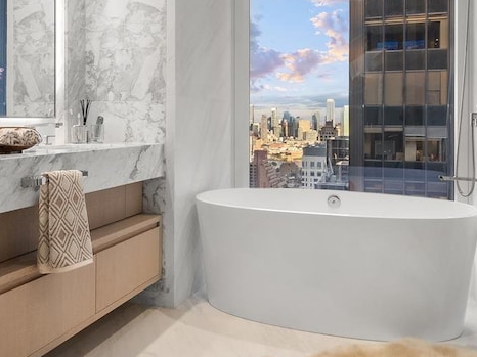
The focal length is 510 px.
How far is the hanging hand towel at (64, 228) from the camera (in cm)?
185.1
